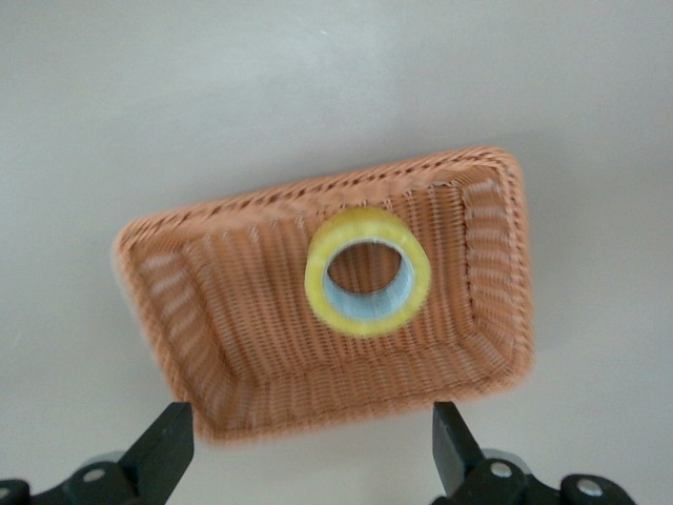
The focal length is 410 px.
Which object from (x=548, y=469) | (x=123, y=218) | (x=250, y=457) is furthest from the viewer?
(x=548, y=469)

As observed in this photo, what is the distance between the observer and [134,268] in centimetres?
34.0

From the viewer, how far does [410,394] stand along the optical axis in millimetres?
411

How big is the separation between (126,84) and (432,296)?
13.65 inches

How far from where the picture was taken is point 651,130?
0.382 metres

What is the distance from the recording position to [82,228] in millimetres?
384

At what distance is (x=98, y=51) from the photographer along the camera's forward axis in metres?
0.335

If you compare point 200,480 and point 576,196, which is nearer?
point 576,196

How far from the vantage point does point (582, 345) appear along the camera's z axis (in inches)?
18.09

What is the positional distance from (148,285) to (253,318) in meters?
0.109

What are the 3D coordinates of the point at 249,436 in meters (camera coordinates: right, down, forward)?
(-0.090, 0.179, 0.406)

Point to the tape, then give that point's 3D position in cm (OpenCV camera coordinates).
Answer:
(317, 278), at (-2.0, 1.9, 36.0)

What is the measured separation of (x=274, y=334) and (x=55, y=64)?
0.309 meters

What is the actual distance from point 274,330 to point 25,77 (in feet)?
1.026

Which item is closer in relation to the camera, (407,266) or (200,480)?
(407,266)

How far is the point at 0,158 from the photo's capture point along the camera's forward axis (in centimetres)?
35.9

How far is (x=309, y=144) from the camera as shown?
0.370 m

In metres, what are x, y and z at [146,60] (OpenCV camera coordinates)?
(-0.162, -0.165, 0.339)
